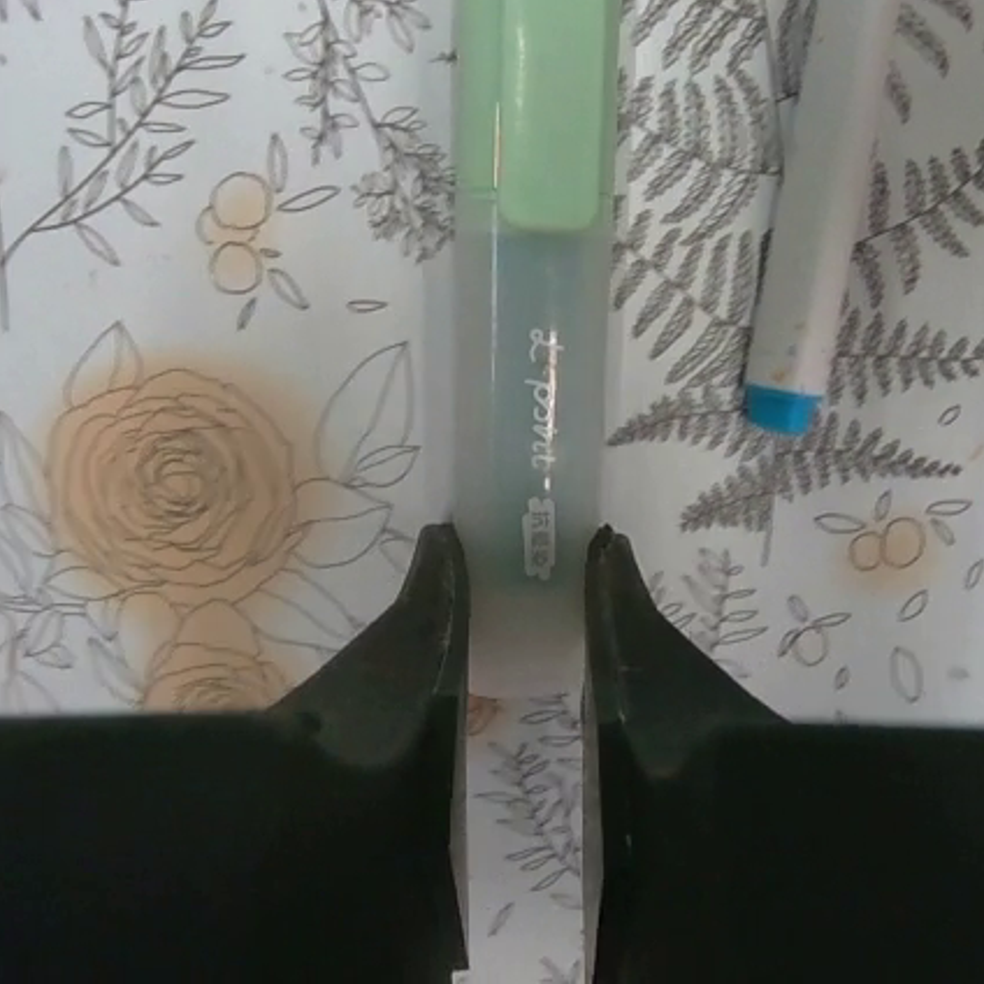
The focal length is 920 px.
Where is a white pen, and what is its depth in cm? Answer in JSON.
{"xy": [818, 212], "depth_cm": 14.1}
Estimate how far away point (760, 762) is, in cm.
3.5
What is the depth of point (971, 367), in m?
0.15
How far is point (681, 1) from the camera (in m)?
0.14
